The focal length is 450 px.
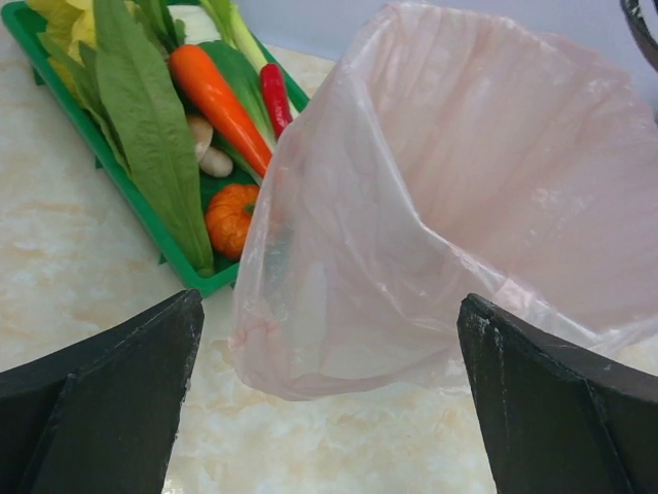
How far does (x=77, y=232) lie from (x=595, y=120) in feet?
1.446

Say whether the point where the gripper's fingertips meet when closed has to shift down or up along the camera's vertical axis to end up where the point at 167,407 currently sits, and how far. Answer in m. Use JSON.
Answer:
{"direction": "down", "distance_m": 0.024}

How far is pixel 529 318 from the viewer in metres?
0.176

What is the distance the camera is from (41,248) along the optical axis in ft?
1.306

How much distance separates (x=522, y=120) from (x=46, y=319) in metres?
0.414

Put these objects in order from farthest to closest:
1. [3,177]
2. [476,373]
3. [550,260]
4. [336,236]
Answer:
[3,177] > [550,260] > [336,236] > [476,373]

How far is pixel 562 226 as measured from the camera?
308 mm

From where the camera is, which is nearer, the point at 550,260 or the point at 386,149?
the point at 386,149

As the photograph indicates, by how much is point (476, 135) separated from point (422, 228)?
0.206m

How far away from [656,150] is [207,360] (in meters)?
0.377

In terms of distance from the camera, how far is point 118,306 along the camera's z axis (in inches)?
15.63

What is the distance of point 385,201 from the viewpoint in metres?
0.188

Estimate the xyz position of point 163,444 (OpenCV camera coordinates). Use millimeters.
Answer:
(-44, 52, 117)

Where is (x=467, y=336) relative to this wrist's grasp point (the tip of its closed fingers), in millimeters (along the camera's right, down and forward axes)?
(44, 8, -11)

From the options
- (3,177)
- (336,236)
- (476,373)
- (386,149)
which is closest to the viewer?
(476,373)

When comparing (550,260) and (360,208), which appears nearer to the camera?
(360,208)

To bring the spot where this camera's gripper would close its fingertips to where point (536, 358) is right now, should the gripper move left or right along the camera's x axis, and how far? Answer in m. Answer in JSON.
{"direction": "right", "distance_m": 0.044}

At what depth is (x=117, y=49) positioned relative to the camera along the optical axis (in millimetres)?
375

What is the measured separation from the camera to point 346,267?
0.731 feet

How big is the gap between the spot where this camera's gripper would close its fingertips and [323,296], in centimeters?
9.4

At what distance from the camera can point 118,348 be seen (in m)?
0.094

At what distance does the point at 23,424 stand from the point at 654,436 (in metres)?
0.088

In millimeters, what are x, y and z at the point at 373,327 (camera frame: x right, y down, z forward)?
(22, 40, 221)

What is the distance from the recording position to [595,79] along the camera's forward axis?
0.298m

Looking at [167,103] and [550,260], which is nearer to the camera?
[550,260]

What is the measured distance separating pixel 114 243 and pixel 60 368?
376 millimetres

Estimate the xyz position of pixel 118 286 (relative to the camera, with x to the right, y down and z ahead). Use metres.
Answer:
(-0.194, 0.036, 0.406)
